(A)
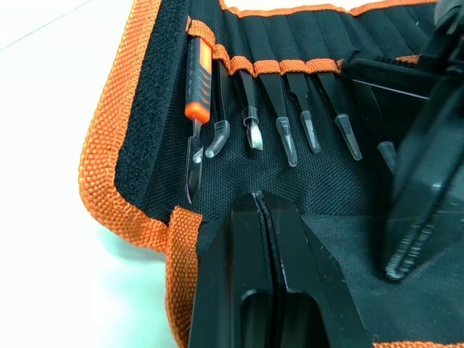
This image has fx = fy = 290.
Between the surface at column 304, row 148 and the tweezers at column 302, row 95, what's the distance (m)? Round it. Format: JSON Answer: {"answer_m": 0.03}
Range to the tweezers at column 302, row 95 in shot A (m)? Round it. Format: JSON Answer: {"answer_m": 0.13}
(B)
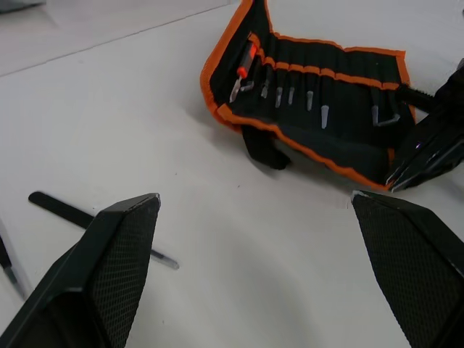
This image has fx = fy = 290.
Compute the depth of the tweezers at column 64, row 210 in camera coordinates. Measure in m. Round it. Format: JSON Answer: {"answer_m": 0.18}
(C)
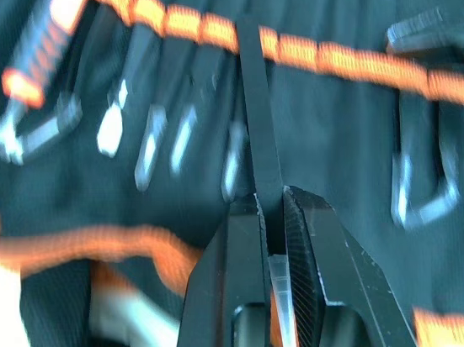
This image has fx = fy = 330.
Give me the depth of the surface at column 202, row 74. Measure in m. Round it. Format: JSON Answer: {"answer_m": 0.13}
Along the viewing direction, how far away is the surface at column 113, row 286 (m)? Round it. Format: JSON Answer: {"answer_m": 0.11}
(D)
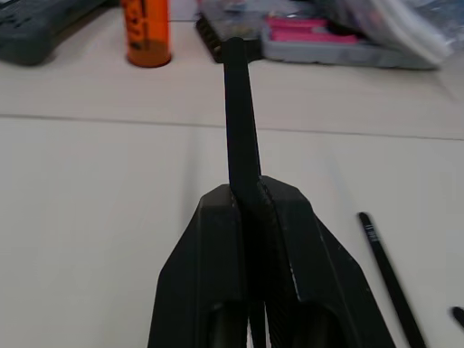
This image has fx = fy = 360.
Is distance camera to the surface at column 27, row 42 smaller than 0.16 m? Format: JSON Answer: {"answer": false}
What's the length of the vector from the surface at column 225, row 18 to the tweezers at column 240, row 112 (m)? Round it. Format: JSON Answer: {"answer_m": 0.31}
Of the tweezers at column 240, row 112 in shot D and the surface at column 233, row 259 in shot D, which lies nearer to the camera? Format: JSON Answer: {"answer": "surface at column 233, row 259 in shot D"}
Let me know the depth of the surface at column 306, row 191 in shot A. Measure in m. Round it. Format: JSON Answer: {"answer_m": 0.11}
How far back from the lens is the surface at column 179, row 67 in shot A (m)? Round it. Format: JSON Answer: {"answer_m": 0.11}
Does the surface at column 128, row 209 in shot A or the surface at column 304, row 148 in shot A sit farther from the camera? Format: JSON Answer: {"answer": "surface at column 304, row 148 in shot A"}
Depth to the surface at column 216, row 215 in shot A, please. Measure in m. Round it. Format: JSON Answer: {"answer_m": 0.10}
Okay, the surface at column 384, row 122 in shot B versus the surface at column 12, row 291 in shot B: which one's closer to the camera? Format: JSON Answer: {"answer": "surface at column 12, row 291 in shot B"}
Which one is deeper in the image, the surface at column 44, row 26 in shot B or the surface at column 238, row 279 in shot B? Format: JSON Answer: {"answer": "surface at column 44, row 26 in shot B"}
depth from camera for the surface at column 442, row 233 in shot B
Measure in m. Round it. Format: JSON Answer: {"answer_m": 0.07}
